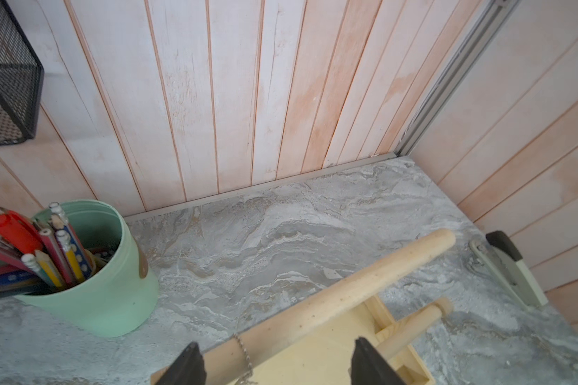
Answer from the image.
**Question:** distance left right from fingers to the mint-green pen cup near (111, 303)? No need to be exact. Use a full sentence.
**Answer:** To be in line with the mint-green pen cup near (111, 303), the fingertips should slide 7 in left.

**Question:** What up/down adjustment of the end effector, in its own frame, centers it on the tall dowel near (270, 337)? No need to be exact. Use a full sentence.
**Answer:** The up/down move of the end effector in its own frame that lines it up with the tall dowel near (270, 337) is 1 in down.

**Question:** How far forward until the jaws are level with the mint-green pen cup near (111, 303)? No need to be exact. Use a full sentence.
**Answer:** To be level with the mint-green pen cup near (111, 303), the gripper must still advance 5 in.

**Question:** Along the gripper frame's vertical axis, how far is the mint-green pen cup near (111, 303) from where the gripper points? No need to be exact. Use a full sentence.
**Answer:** The gripper's vertical error to the mint-green pen cup near (111, 303), expressed in its own frame, is 4 in down.

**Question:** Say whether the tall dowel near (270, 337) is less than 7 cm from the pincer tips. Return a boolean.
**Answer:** true

